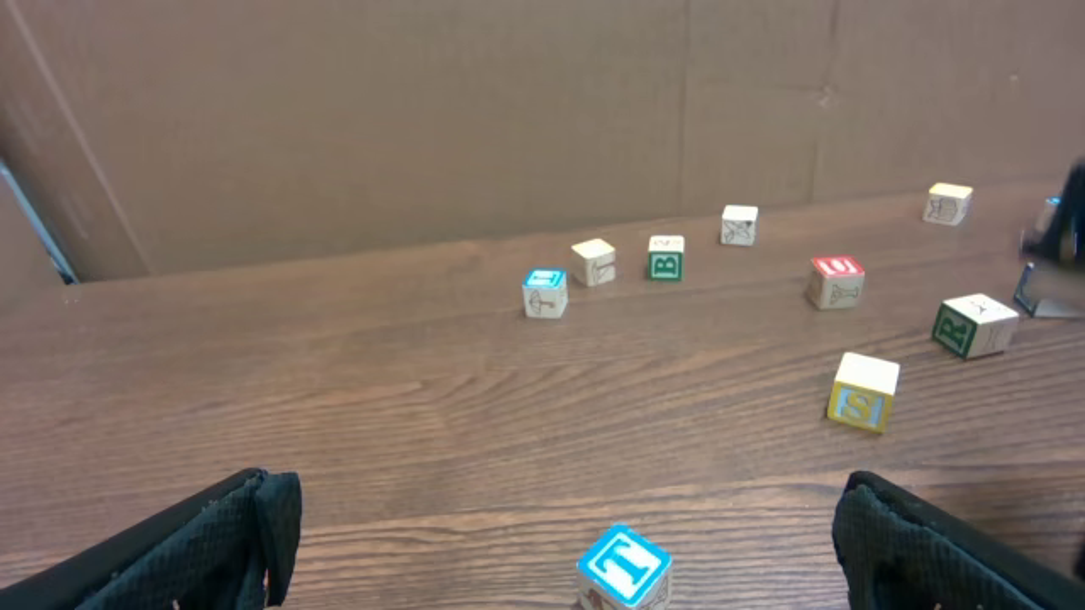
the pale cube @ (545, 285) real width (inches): 1.4
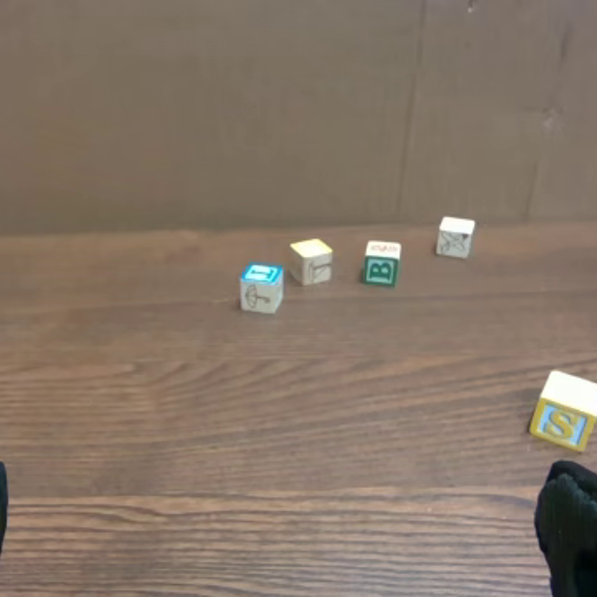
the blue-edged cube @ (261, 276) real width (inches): 1.4
